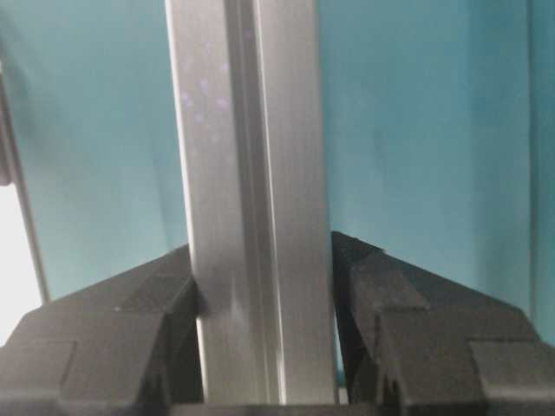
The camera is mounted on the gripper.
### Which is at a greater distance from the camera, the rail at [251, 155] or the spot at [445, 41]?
the spot at [445, 41]

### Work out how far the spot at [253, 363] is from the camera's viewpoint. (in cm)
11.3 centimetres

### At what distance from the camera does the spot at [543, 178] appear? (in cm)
47.2 centimetres

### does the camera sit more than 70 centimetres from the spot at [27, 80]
nope

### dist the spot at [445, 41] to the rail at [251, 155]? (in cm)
39.8 centimetres

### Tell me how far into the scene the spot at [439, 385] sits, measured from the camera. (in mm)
69 millimetres

